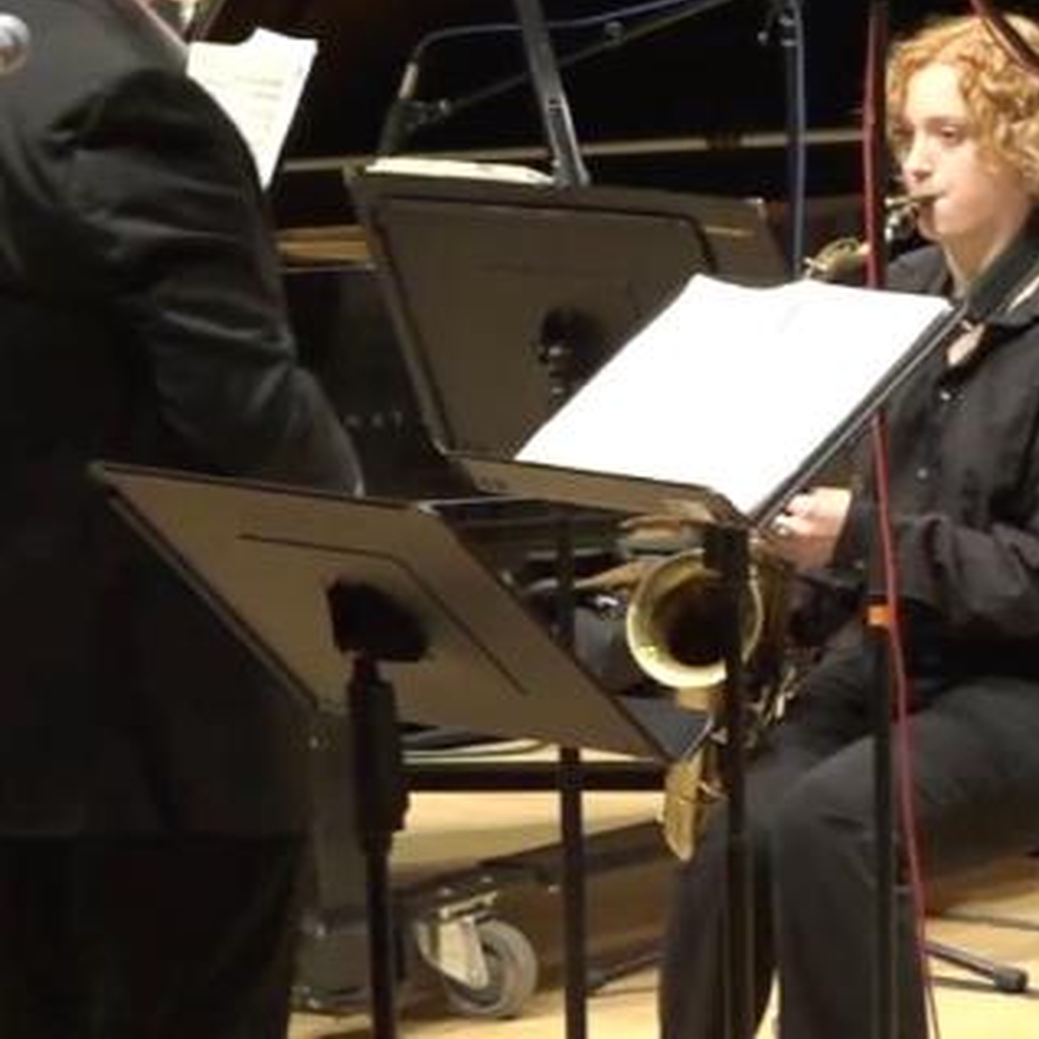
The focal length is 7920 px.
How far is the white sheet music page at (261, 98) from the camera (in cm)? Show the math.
Edge pixels: (264, 29), (265, 187)
Real span across the line of sight ≈ 21.6 cm
Span in pixels = √((265 − 264)² + (187 − 29)²) = 158 px
Distance = focal length × real span / span in pixels = 7920 × 21.6 / 158 = 1082.7 cm
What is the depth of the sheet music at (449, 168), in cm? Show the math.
Edge pixels: (368, 164), (552, 177)
Real span across the line of sight ≈ 26.6 cm
Span in pixels = √((552 − 368)² + (177 − 164)²) = 184 px
Distance = focal length × real span / span in pixels = 7920 × 26.6 / 184 = 1145.0 cm
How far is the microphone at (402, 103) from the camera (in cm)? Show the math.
Edge pixels: (420, 57), (387, 155)
Real span across the line of sight ≈ 15.3 cm
Span in pixels = √((420 − 387)² + (155 − 57)²) = 103 px
Distance = focal length × real span / span in pixels = 7920 × 15.3 / 103 = 1176.5 cm
